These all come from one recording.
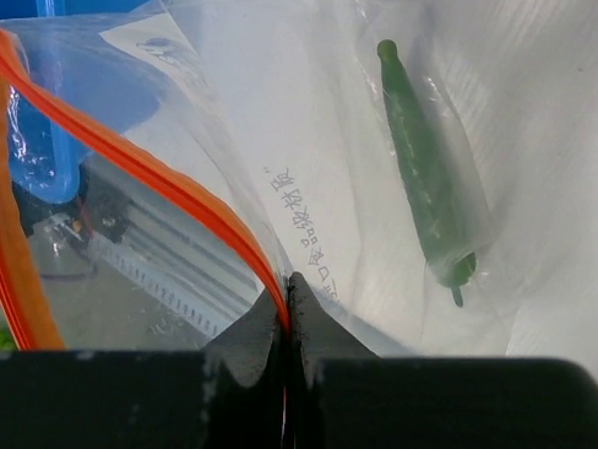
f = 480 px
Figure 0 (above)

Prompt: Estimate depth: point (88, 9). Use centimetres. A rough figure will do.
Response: 29

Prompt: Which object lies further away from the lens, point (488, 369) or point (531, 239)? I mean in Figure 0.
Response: point (531, 239)

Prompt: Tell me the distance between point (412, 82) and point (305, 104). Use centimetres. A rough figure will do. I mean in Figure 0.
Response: 8

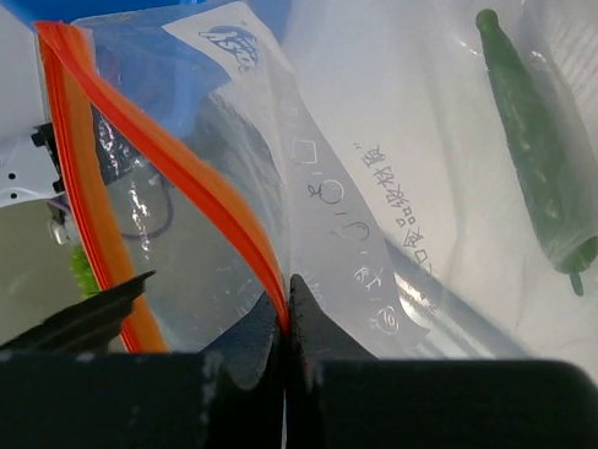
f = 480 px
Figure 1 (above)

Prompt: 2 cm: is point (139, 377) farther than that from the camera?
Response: Yes.

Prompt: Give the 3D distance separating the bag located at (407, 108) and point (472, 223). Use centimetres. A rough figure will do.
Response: 10

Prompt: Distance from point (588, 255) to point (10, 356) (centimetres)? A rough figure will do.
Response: 36

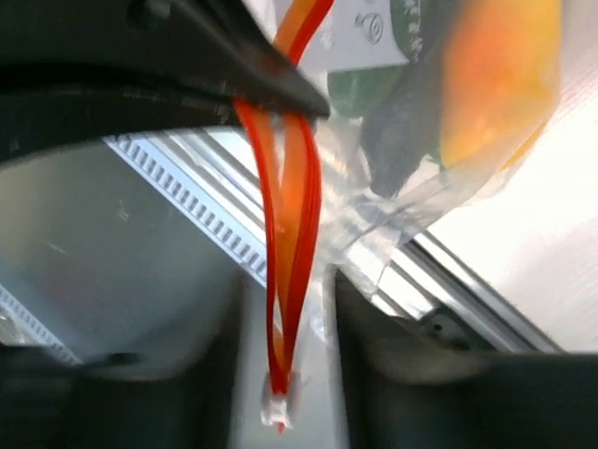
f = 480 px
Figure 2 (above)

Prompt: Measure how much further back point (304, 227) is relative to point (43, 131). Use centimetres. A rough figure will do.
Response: 4

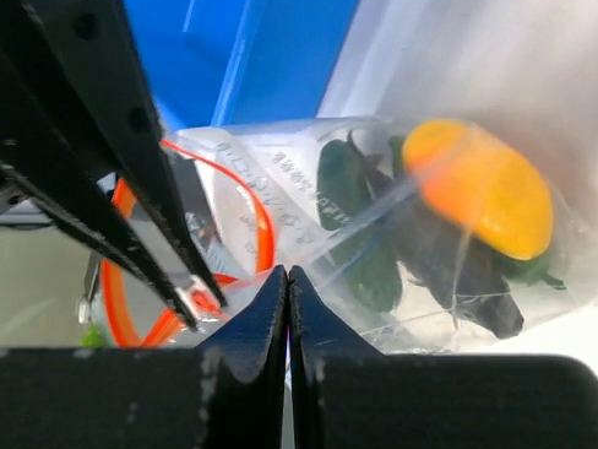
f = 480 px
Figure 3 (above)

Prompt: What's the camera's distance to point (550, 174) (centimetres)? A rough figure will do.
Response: 31

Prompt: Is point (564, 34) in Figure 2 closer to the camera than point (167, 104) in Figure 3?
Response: Yes.

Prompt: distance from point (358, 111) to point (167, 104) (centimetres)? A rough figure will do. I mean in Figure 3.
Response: 20

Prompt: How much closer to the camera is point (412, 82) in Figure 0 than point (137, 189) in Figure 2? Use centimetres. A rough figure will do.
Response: 17

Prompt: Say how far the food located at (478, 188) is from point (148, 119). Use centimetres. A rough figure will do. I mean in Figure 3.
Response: 22

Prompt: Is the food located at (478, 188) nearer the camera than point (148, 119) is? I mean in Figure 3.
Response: No.

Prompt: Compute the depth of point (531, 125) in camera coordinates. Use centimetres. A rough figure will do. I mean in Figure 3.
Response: 32

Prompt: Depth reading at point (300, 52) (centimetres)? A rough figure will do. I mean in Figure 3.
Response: 41

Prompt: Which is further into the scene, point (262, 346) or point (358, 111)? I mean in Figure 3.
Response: point (358, 111)

